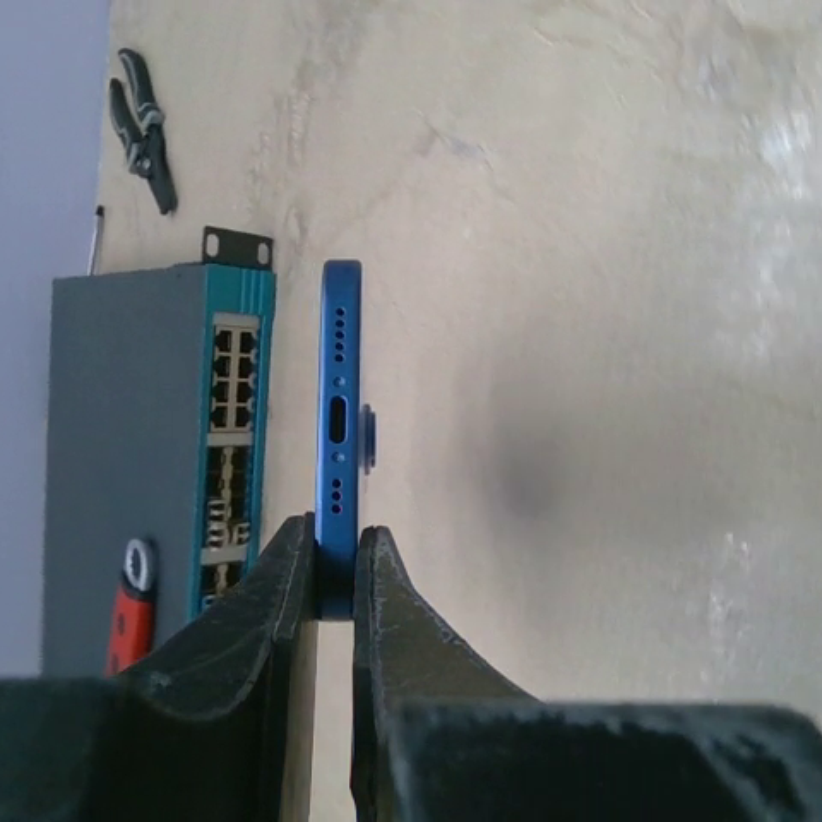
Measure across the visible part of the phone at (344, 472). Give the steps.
True span: about 6.6 cm
Opposite edges: (341, 619), (350, 261)
Apparent span = sqrt((350 - 341)^2 + (619 - 261)^2) = 358 px
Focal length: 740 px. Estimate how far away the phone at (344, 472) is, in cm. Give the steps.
Distance = focal length * true span / apparent span = 740 * 6.6 / 358 = 13.6 cm
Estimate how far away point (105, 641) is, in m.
0.51
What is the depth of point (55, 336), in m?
0.60
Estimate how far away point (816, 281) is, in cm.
20.1
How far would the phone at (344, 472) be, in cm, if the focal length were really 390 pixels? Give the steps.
Distance = focal length * true span / apparent span = 390 * 6.6 / 358 = 7.2 cm
